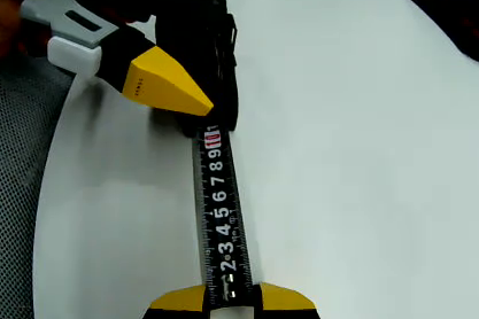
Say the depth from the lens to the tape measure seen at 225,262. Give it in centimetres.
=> 11.1 cm
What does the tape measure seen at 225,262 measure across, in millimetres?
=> 23 mm
